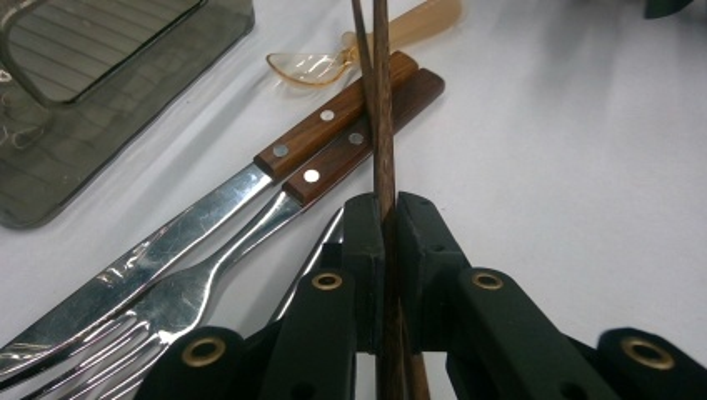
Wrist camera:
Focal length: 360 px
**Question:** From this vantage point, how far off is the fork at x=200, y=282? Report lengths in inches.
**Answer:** 4.8

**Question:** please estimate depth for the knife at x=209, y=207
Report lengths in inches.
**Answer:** 5.3

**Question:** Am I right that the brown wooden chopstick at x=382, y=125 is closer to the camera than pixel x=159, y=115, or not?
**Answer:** Yes.

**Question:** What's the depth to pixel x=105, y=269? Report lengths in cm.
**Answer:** 12.0

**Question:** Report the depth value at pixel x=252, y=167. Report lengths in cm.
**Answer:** 14.3

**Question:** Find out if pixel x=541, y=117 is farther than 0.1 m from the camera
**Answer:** Yes.

